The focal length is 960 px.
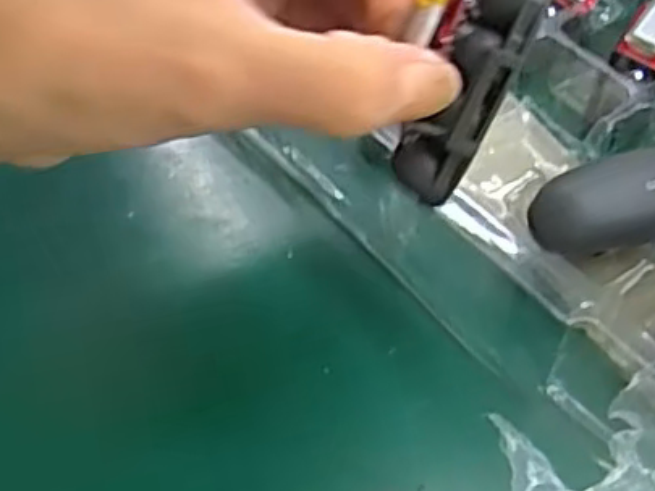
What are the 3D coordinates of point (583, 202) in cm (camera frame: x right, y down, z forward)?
(7.2, -1.2, 26.9)

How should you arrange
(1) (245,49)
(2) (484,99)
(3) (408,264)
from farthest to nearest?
(3) (408,264), (2) (484,99), (1) (245,49)

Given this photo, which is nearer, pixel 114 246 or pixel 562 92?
pixel 114 246

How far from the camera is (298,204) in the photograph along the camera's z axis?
0.328 m

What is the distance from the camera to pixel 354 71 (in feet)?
0.650

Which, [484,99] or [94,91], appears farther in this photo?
[484,99]

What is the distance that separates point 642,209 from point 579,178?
0.79 inches

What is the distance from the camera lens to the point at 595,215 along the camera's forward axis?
27.0 centimetres

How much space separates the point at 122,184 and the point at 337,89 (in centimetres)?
13.7

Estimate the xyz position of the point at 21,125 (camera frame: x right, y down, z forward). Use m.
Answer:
(-0.067, -0.026, 0.211)

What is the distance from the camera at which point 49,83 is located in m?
0.201

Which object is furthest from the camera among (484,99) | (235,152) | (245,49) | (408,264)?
(235,152)

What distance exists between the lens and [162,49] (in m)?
0.196

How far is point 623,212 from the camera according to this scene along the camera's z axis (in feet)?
0.887

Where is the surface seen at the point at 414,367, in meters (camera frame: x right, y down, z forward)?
(0.026, 0.036, 0.282)

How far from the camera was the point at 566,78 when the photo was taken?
34.9cm

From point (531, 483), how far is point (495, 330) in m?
0.087

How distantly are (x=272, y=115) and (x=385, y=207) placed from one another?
4.13 inches

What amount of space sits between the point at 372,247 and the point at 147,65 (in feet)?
0.396

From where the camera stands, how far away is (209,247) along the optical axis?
1.013ft

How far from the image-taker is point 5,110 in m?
0.207

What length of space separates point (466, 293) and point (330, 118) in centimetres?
11.1

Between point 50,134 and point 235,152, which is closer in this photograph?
point 50,134
